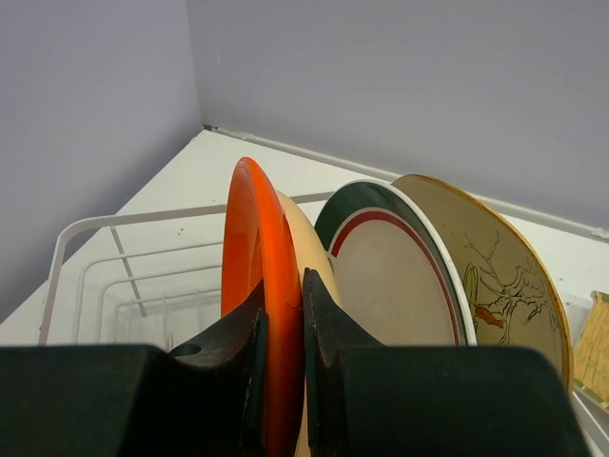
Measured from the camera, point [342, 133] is 55.6 centimetres away.
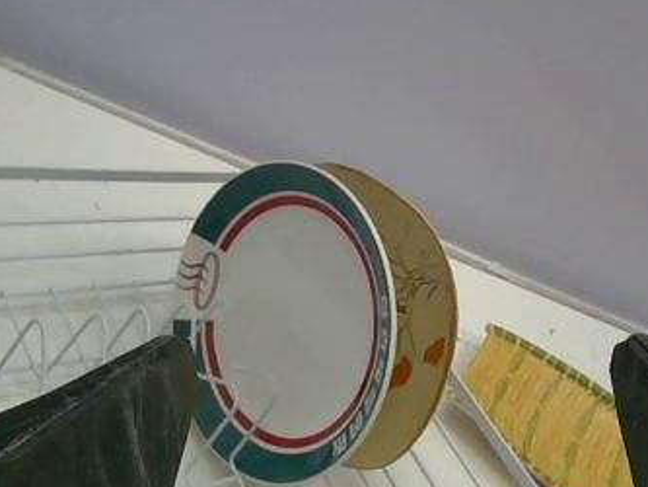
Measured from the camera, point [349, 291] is 44.9 centimetres away.
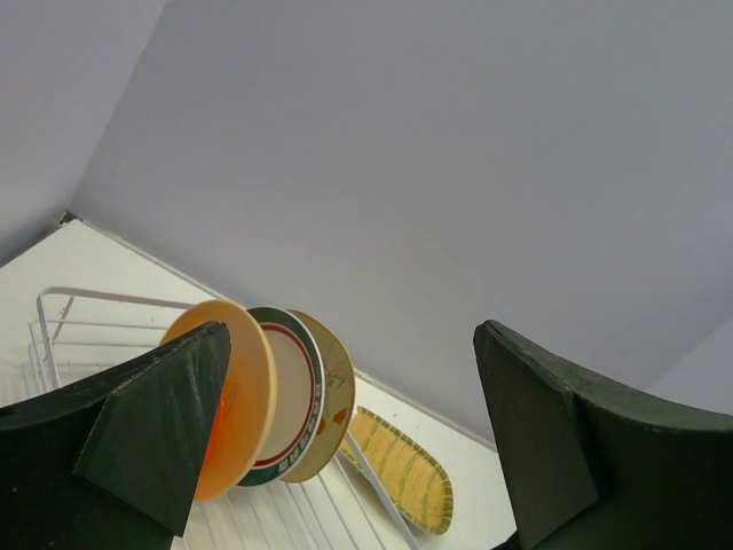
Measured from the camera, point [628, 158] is 75.5 centimetres away.
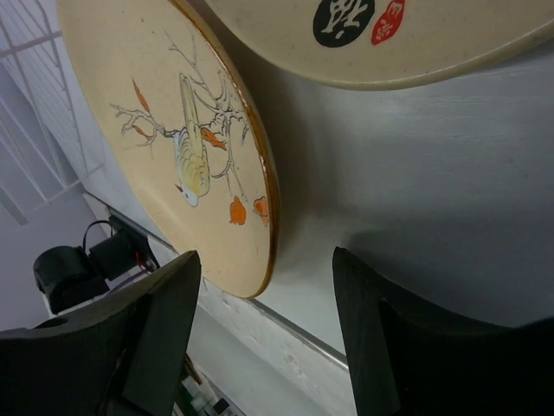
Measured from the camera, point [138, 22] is 16.6 centimetres away.
